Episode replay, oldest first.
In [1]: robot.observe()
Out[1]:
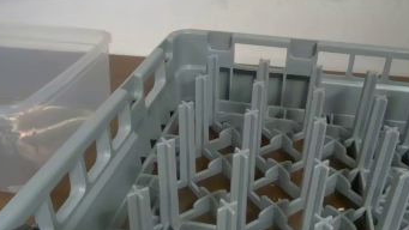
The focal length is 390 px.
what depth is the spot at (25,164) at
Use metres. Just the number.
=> 0.340
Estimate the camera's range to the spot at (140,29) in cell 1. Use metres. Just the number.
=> 0.635
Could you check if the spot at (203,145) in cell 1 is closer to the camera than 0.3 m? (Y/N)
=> N.
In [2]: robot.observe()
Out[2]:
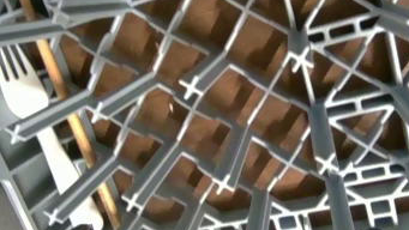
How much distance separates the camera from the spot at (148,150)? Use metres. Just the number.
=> 0.313
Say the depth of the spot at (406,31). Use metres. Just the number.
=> 0.174
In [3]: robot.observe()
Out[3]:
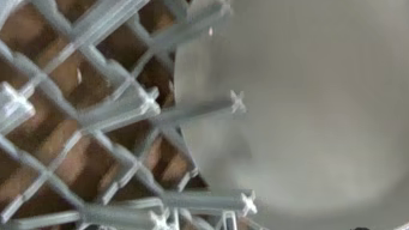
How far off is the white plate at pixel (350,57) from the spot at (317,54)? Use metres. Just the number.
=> 0.021
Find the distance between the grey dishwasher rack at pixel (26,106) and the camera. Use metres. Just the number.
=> 0.149
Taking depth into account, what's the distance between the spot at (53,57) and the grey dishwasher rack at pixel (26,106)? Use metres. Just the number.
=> 0.099
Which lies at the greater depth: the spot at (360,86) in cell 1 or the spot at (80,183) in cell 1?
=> spot at (360,86) in cell 1
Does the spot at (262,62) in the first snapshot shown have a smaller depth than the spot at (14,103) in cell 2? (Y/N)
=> N.
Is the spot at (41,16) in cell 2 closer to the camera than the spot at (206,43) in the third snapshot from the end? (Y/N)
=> Y.
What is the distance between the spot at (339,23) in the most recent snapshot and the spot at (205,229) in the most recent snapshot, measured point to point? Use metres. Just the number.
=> 0.166
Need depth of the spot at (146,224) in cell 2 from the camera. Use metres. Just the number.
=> 0.319
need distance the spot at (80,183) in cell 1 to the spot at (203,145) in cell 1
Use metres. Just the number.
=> 0.154
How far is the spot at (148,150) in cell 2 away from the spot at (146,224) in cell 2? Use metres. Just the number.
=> 0.061
